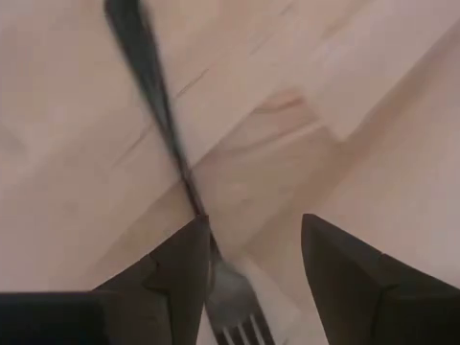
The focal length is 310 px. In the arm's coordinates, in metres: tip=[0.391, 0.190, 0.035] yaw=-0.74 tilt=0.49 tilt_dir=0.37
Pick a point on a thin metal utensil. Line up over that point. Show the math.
Thin metal utensil: at (239, 325)
Going straight down, the gripper lands at: (230, 219)
Offset right in the image ≈ 0.005 m
Offset up in the image ≈ -0.052 m
Image right, in the arm's axes = (cos(yaw), sin(yaw)) = (cos(-0.74), sin(-0.74)) = (0.738, -0.674)
Image up, in the arm's axes = (-sin(yaw), cos(yaw)) = (0.674, 0.738)
Move = offset right × image right + offset up × image up = 0.005 × (0.738, -0.674) + (-0.052) × (0.674, 0.738) = (-0.031, -0.042) m
New position = tip + move = (0.391, 0.190) + (-0.031, -0.042) = (0.360, 0.148) m
Distance to move = √((-0.031)² + (-0.042)²) = 0.052 m
Lined up before the move (within 0.02 m)? 0.052 ≥ 0.02, so no
